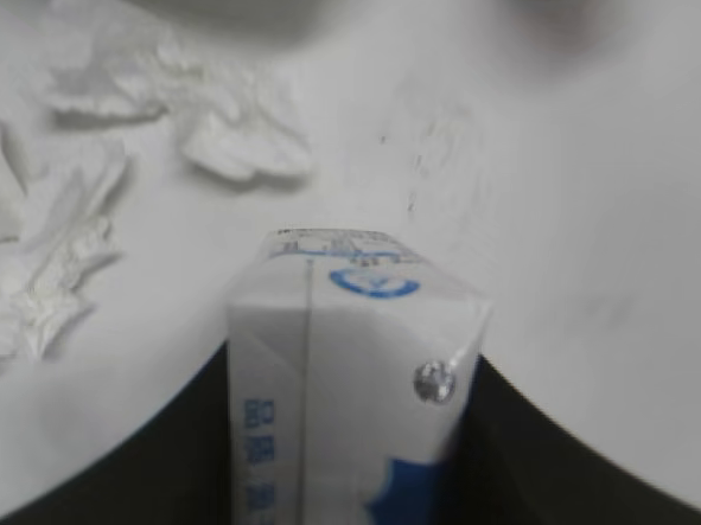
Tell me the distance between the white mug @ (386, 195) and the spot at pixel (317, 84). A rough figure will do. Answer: White mug not visible.
At which pixel can you see the milk, and how far away, in m? Answer: (350, 376), 0.08 metres
